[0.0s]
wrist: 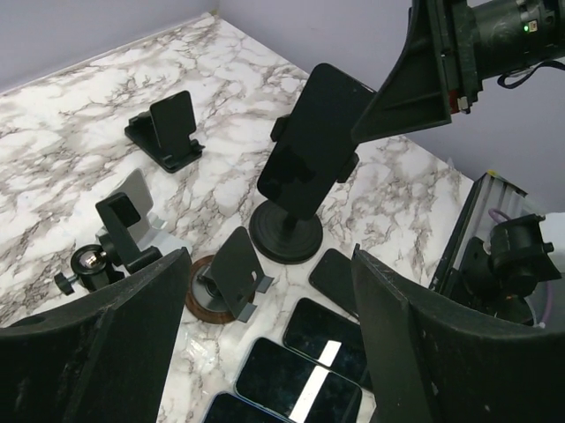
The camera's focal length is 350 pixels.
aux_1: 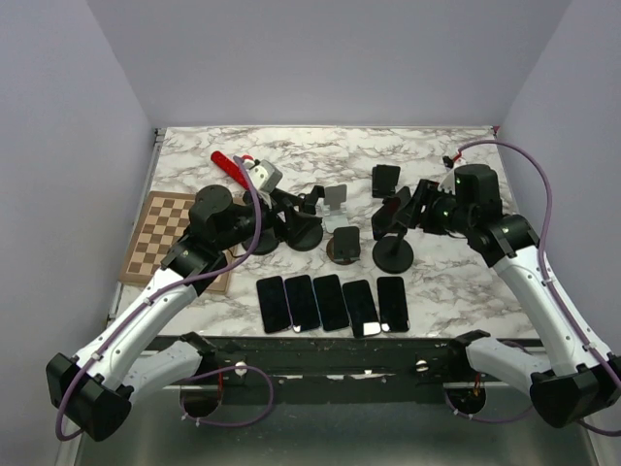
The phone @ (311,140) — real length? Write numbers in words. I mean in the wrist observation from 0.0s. Fifteen centimetres
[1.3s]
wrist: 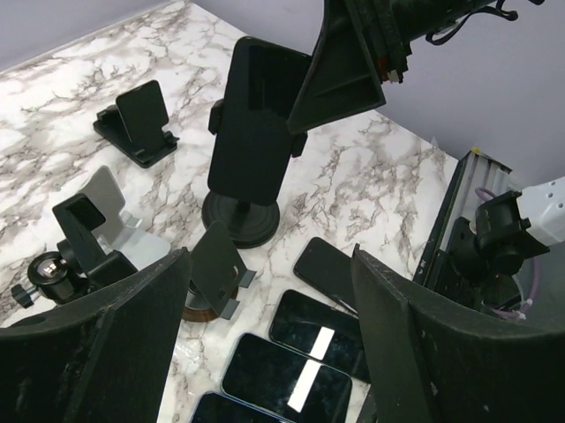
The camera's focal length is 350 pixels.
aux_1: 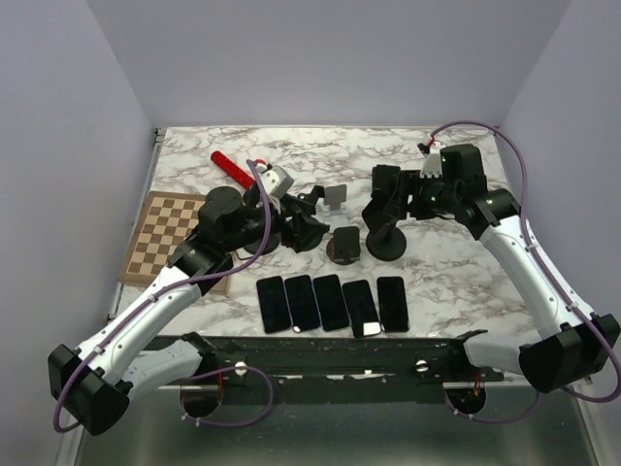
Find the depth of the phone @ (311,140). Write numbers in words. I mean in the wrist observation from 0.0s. Thirty-four centimetres
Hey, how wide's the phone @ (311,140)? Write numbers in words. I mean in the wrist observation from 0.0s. Seven centimetres
